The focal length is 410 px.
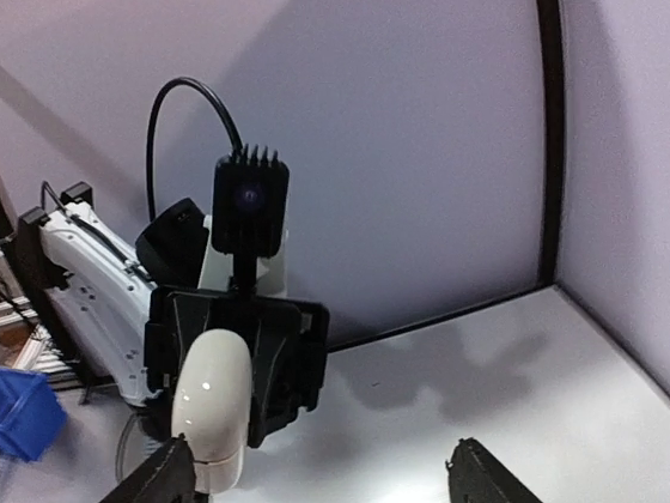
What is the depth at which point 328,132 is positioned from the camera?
61.8cm

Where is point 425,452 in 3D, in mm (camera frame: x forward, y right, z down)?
(526, 130, 284)

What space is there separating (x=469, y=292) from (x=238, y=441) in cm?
77.3

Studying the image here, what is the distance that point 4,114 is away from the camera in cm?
49.3

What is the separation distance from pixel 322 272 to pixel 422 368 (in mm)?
245

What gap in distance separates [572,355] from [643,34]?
0.520 meters

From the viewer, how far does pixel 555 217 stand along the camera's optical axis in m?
0.751

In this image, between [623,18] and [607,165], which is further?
[607,165]

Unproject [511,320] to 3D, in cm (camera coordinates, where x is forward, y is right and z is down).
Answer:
(72.4, 33.6, 13.0)

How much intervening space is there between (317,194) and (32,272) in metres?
0.441

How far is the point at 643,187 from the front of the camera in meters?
0.500

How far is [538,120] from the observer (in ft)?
2.184

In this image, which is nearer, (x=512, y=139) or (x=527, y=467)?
(x=527, y=467)

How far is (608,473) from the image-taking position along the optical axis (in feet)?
1.349

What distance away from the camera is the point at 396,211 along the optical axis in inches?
27.62

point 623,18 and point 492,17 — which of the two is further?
point 492,17

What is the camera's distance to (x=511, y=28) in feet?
1.900

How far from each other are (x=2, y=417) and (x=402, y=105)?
103.9cm

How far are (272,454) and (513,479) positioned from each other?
0.577 m

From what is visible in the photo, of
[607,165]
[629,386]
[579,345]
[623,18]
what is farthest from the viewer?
[579,345]

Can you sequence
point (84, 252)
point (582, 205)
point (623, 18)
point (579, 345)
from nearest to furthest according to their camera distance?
point (84, 252) → point (623, 18) → point (579, 345) → point (582, 205)

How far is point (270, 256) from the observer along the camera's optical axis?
0.673 ft

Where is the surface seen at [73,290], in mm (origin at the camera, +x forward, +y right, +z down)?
(400, -297, 44)
